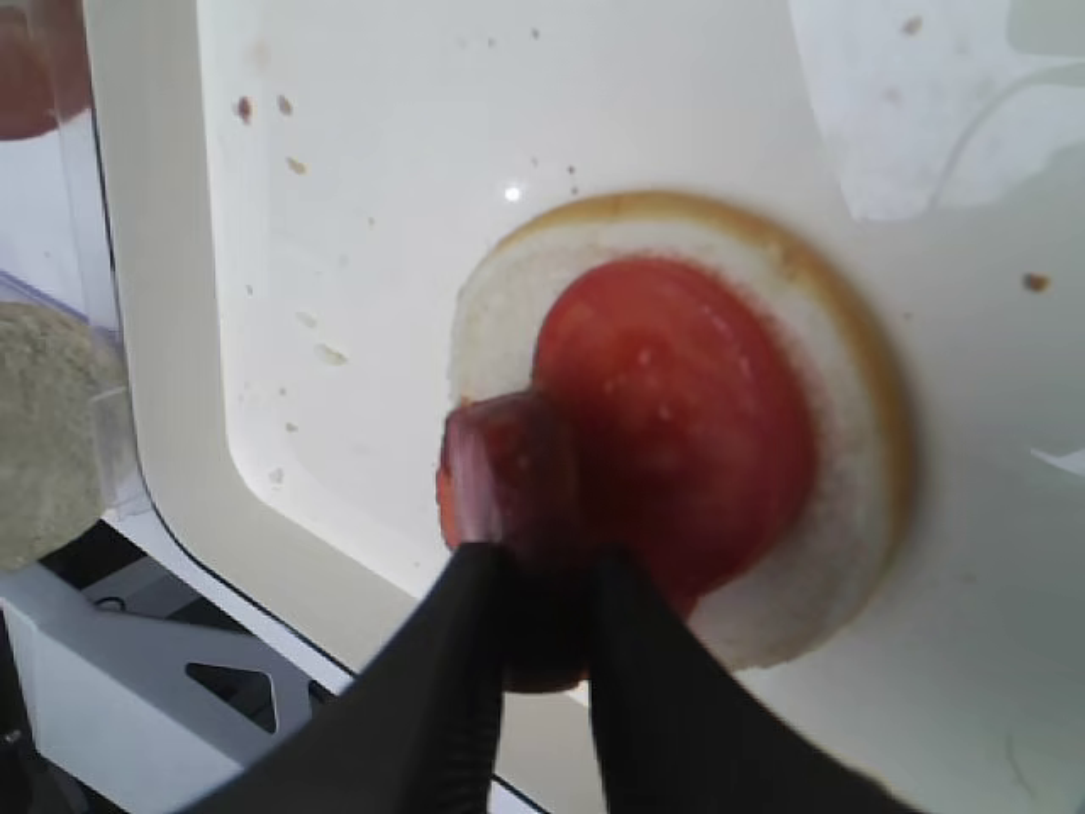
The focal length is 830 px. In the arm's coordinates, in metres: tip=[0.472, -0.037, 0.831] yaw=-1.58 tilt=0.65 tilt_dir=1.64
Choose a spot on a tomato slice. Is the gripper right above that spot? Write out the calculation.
Tomato slice: at (677, 426)
Where the gripper would land: (545, 610)
Gap right in the image ≈ 0.003 m
Gap up in the image ≈ 0.017 m
Image right, in the arm's axes = (cos(yaw), sin(yaw)) = (cos(-1.58), sin(-1.58)) = (-0.009, -1.000)
Image up, in the arm's axes = (-sin(yaw), cos(yaw)) = (1.000, -0.009)
Move = gap right · image right + gap up · image up = 0.003 · (-0.009, -1.000) + 0.017 · (1.000, -0.009) = (0.017, -0.003) m
Goal = tip + move = (0.472, -0.037) + (0.017, -0.003) = (0.489, -0.040) m
Distance to move = √(0.017² + (-0.003)²) = 0.017 m
Lined up (within 0.02 m)? 0.017 < 0.02, so yes
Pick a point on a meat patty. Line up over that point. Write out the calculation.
Meat patty: at (511, 467)
Where the gripper would land: (545, 610)
Gap right in the image ≈ -0.006 m
Gap up in the image ≈ 0.022 m
Image right, in the arm's axes = (cos(yaw), sin(yaw)) = (cos(-1.58), sin(-1.58)) = (-0.009, -1.000)
Image up, in the arm's axes = (-sin(yaw), cos(yaw)) = (1.000, -0.009)
Move = gap right · image right + gap up · image up = -0.006 · (-0.009, -1.000) + 0.022 · (1.000, -0.009) = (0.022, 0.006) m
Goal = tip + move = (0.472, -0.037) + (0.022, 0.006) = (0.494, -0.031) m
Distance to move = √(0.022² + 0.006²) = 0.023 m
Lined up before moving (within 0.02 m)? 0.023 ≥ 0.02, so no
